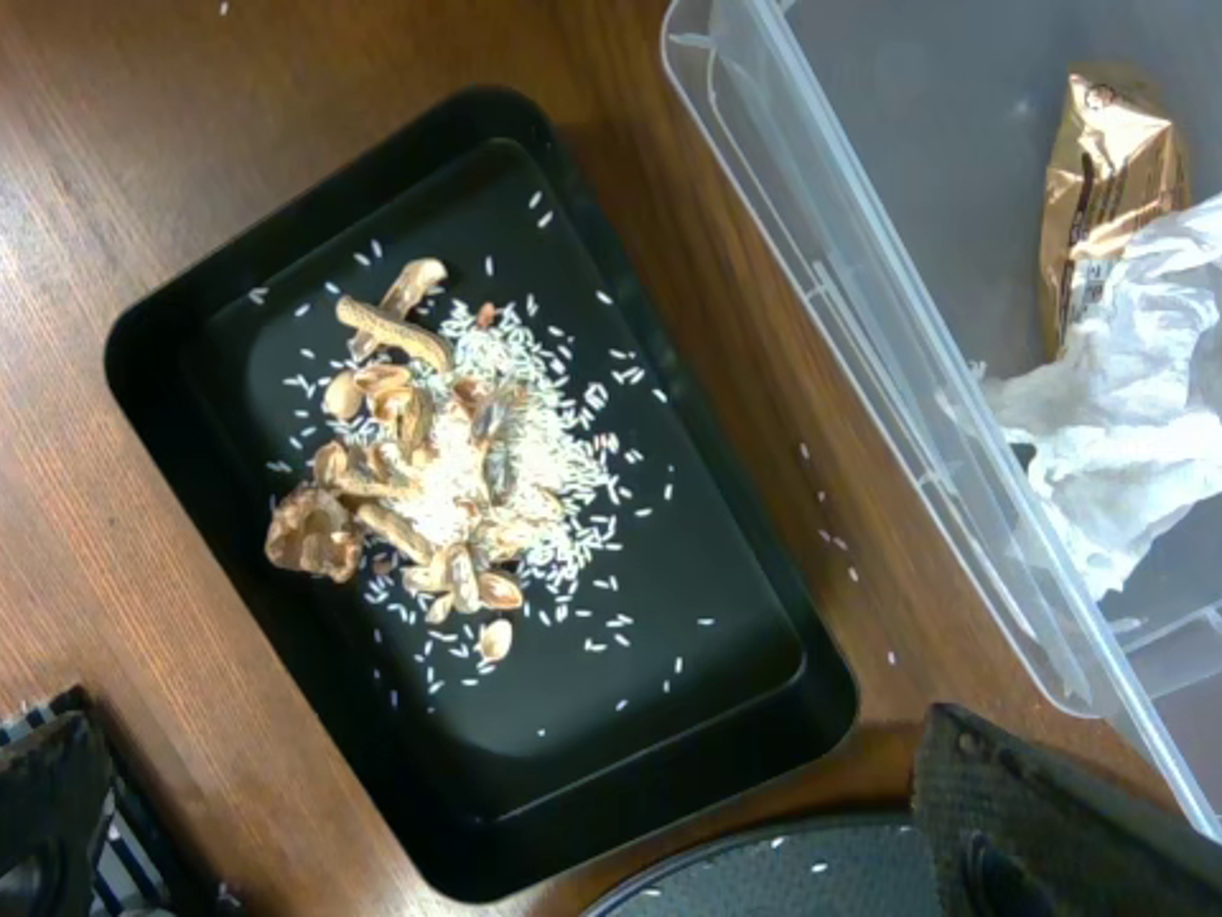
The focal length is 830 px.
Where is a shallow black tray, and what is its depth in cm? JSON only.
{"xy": [525, 773], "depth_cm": 36.3}
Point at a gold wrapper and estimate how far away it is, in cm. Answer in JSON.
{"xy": [1118, 182], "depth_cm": 26.9}
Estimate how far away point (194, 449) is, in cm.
34.0
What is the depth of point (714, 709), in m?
0.35
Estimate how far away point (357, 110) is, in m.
0.32
